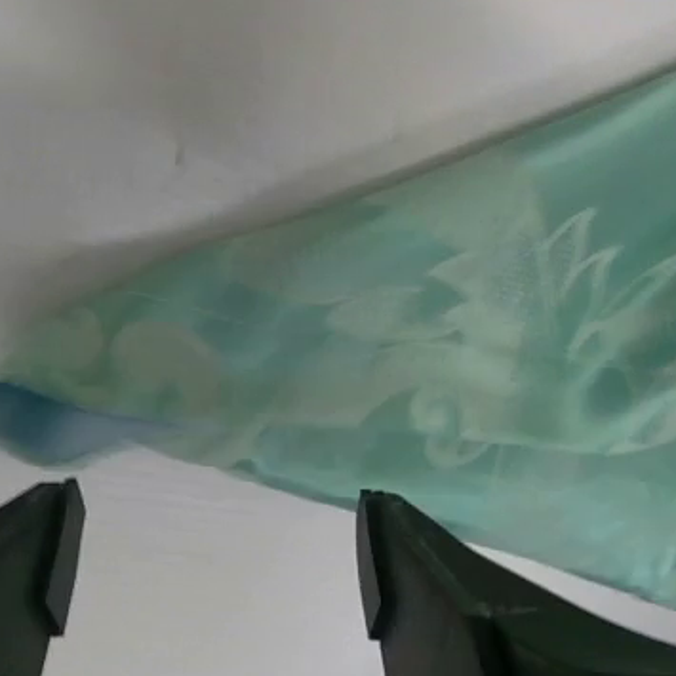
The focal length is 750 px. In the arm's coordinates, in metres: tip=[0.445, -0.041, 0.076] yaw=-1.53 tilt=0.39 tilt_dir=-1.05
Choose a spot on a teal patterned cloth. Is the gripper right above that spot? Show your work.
Teal patterned cloth: at (572, 338)
Where the gripper would land: (148, 357)
Offset right in the picture: about 0.136 m
Offset up in the picture: about -0.026 m (measured parallel to the ground, though from here the point appears above the landing spot)
Picture right, in the arm's axes = (cos(yaw), sin(yaw)) = (cos(-1.53), sin(-1.53)) = (0.041, -0.999)
Picture up, in the arm's axes = (-sin(yaw), cos(yaw)) = (0.999, 0.041)
Move = offset right * picture right + offset up * picture up = 0.136 * (0.041, -0.999) + (-0.026) * (0.999, 0.041) = (-0.020, -0.137) m
Goal = tip + move = (0.445, -0.041) + (-0.020, -0.137) = (0.425, -0.178) m
Distance to move = sqrt((-0.020)^2 + (-0.137)^2) = 0.138 m
Lined up (within 0.02 m)? 0.138 >= 0.02, so no
